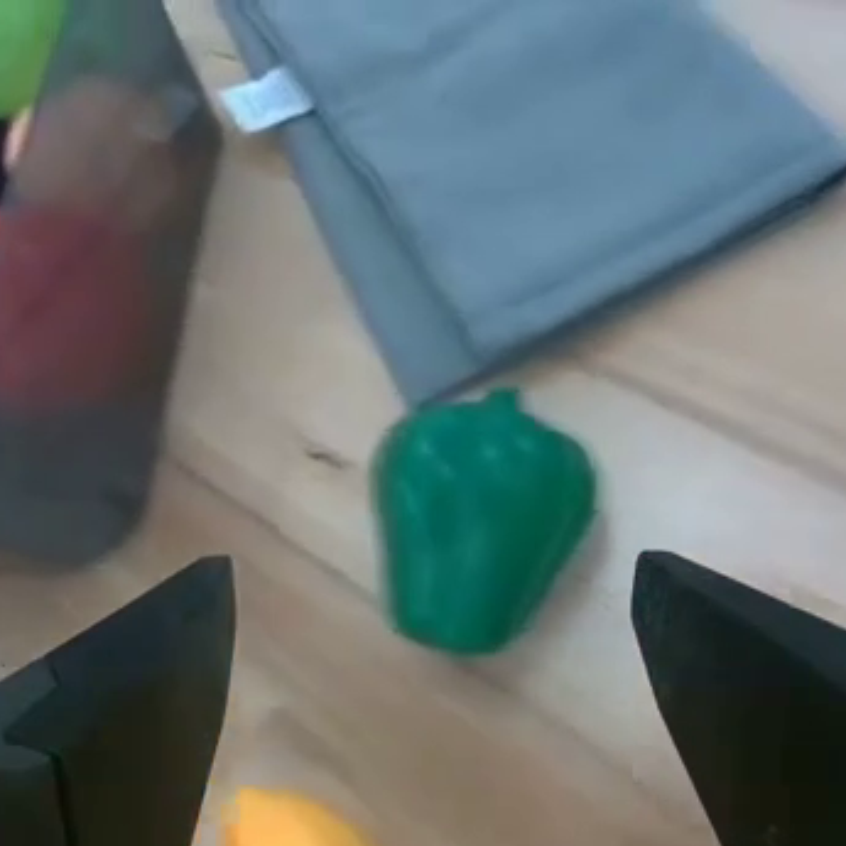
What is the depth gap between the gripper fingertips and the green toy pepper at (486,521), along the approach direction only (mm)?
45 mm
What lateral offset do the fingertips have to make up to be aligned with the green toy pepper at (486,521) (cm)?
right: 1.4 cm
